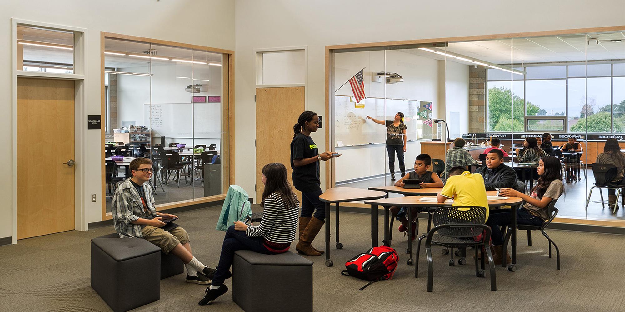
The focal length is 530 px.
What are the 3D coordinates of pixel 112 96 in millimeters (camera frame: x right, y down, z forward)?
(-2991, -892, 7977)

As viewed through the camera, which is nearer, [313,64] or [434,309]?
[434,309]

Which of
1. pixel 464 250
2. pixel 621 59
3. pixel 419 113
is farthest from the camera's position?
pixel 419 113

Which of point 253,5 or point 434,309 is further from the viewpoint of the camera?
point 253,5

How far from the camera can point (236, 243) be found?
446 centimetres

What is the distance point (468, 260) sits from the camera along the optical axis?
5957 mm

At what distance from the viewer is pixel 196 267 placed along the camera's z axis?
5086 mm

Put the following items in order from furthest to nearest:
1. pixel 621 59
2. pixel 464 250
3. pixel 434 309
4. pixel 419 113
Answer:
pixel 419 113, pixel 621 59, pixel 464 250, pixel 434 309

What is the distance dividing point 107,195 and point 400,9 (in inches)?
213

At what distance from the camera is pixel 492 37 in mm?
7953

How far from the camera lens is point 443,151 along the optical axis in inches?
337

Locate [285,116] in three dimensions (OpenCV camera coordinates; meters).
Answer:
(-0.48, -0.71, 9.65)

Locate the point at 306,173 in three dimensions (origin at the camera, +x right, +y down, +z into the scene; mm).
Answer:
(-72, 192, 6000)

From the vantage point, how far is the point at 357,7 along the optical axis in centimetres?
895

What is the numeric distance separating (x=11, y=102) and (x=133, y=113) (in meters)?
1.84

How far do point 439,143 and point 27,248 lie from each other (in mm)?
6087

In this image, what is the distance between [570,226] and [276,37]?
5.74 m

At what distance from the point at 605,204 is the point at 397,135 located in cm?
325

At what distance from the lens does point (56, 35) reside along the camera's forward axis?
7.31 metres

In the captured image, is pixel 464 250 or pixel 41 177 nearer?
pixel 464 250

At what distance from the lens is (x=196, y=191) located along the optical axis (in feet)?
31.4

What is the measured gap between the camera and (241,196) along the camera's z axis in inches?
231

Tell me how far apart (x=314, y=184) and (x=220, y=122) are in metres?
4.39
